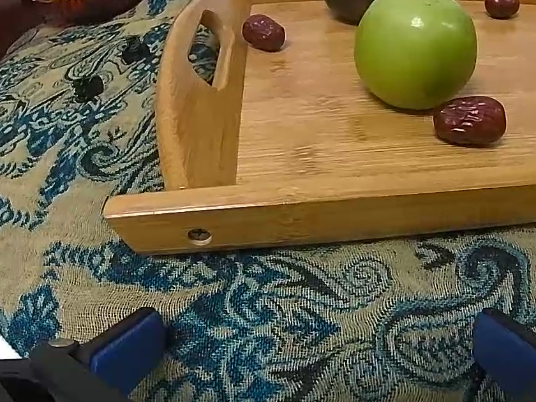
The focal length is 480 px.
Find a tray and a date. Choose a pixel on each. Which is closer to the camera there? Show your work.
Tray: pixel (450, 203), depth: about 16.3 cm
Date: pixel (471, 120), depth: about 19.6 cm
Comparison: 16.3 < 19.6
Answer: tray
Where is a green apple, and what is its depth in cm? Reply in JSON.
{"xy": [415, 47], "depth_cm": 19.6}
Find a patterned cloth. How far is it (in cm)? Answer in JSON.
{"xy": [24, 152], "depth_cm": 23.4}
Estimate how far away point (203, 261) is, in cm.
17.3
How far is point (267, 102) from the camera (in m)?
0.235
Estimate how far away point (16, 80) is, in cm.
32.2
